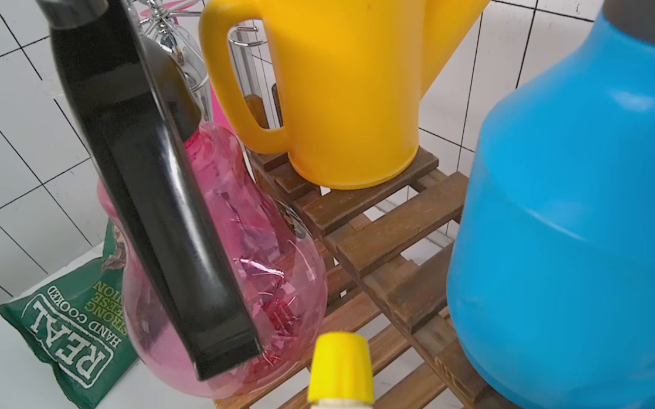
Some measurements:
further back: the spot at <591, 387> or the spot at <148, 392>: The spot at <148, 392>.
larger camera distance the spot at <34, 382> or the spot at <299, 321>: The spot at <34, 382>.
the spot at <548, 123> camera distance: 111 millimetres.
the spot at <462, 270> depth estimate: 150 millimetres.
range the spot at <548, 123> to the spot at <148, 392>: 520 millimetres.
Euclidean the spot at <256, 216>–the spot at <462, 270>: 138 millimetres.
